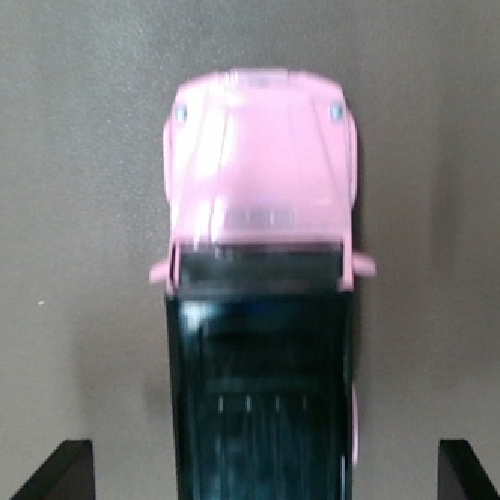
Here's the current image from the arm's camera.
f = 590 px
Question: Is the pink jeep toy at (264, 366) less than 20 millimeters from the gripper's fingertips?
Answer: No

